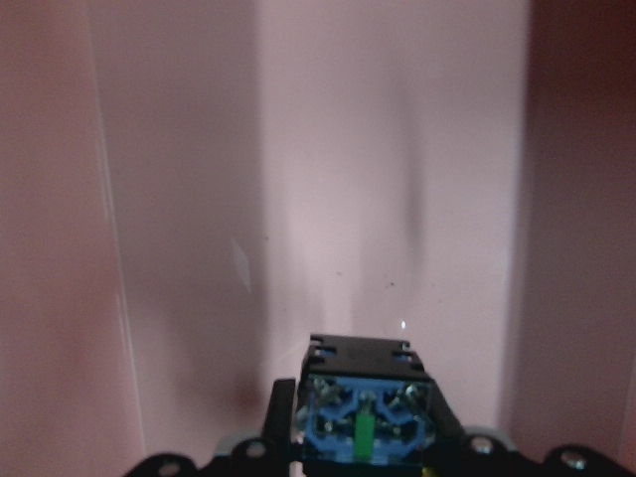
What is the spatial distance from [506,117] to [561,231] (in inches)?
2.07

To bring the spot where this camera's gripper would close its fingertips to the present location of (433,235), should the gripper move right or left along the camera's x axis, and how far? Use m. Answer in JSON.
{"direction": "right", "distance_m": 0.034}

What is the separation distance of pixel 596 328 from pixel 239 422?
6.29 inches

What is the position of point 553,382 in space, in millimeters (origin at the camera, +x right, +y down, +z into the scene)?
(105, 64, 206)

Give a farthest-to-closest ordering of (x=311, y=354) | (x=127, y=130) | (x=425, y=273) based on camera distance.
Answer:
(x=425, y=273)
(x=127, y=130)
(x=311, y=354)

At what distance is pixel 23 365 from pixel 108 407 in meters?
0.054

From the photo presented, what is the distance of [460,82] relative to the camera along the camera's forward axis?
174mm

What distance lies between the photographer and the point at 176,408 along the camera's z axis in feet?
0.643

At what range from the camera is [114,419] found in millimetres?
181

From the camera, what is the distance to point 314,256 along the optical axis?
0.613 feet

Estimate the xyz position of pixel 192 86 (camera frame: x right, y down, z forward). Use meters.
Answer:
(-0.046, -0.055, 0.166)

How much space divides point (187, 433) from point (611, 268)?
0.194 metres

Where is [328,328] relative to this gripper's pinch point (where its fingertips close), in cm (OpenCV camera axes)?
(-0.8, -2.1, 3.4)

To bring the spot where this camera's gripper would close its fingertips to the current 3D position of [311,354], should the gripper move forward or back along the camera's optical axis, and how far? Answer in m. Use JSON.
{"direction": "back", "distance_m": 0.024}

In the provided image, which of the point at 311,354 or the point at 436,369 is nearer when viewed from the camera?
the point at 311,354

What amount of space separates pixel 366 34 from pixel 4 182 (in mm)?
127

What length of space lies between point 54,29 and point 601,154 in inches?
7.92

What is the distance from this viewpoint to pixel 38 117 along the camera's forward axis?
0.138 metres

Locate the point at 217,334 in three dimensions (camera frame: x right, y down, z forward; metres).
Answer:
(-0.042, 0.039, 0.189)

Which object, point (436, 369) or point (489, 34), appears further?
point (436, 369)

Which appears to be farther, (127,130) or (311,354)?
(127,130)

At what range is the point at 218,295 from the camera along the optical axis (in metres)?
0.186

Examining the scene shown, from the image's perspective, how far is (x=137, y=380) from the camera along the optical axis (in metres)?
0.193

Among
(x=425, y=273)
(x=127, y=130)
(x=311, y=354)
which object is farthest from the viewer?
(x=425, y=273)

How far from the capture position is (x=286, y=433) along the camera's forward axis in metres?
0.123

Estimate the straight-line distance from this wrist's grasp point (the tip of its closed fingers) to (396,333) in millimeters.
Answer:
46

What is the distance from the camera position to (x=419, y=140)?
0.586 feet
